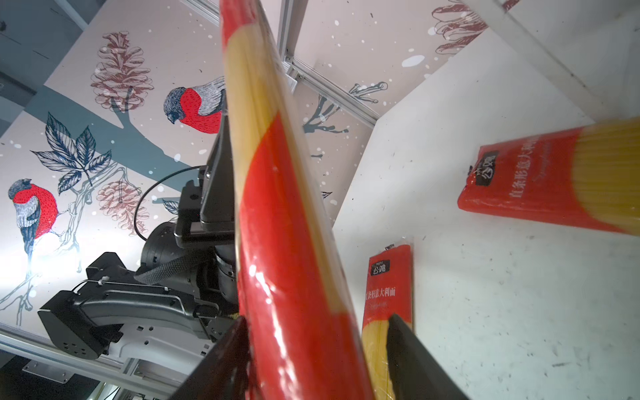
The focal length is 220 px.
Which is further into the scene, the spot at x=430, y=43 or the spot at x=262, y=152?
I'd go with the spot at x=430, y=43.
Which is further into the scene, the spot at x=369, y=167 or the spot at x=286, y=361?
I'd go with the spot at x=369, y=167.
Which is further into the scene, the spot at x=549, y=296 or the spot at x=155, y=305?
I'd go with the spot at x=155, y=305.
